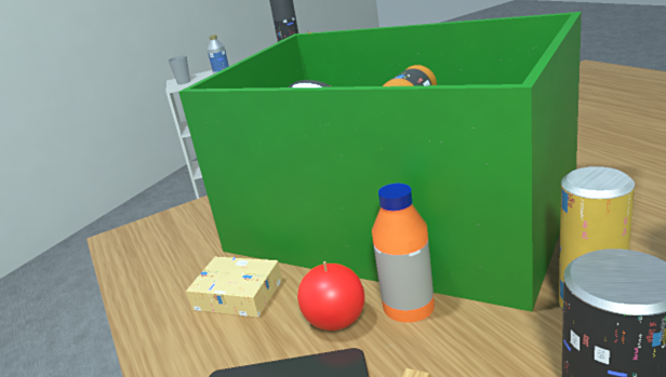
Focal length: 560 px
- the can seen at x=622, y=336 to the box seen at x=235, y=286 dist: 14.5in
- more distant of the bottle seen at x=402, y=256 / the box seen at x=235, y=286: the box
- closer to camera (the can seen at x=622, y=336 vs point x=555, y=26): the can seen at x=622, y=336
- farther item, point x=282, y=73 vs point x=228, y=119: point x=282, y=73
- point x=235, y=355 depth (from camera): 21.6in
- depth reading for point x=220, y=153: 25.7in
